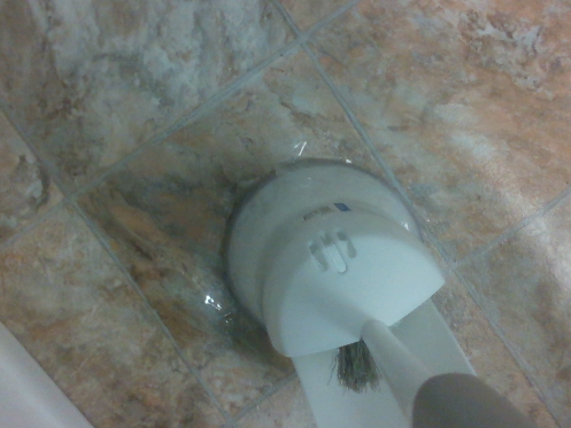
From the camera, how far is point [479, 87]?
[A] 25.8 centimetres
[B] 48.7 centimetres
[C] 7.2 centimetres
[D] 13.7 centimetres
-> [B] 48.7 centimetres
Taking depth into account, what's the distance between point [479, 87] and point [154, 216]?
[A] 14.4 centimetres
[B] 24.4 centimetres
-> [B] 24.4 centimetres
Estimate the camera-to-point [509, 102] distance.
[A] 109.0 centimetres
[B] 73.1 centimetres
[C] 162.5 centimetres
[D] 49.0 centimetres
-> [D] 49.0 centimetres
